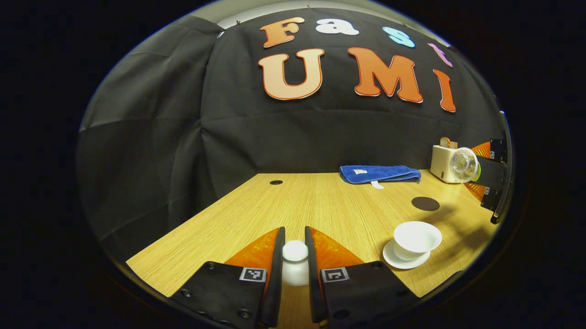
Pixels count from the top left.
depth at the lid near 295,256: 0.091 m
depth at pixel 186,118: 0.526 m
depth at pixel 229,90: 0.612 m
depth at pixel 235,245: 0.234 m
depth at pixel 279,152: 0.741 m
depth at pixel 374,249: 0.199 m
